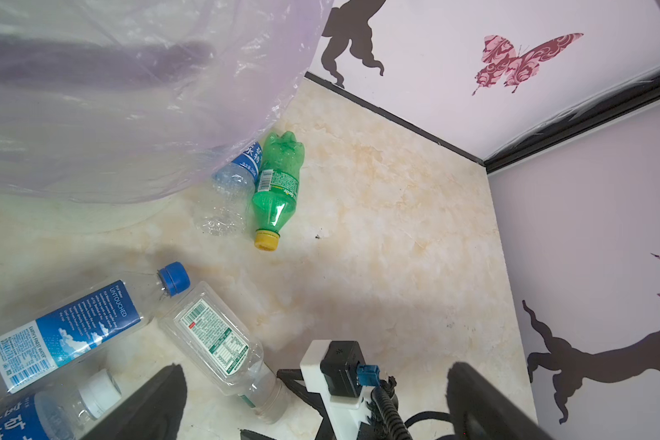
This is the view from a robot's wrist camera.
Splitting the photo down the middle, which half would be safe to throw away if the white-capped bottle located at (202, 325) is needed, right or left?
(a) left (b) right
(b)
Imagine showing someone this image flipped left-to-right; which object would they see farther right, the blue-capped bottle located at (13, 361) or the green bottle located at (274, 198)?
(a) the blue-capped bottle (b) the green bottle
(a)
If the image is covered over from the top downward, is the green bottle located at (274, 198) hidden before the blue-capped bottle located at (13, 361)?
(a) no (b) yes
(b)
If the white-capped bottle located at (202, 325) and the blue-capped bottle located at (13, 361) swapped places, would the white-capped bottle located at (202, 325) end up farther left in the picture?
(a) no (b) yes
(b)
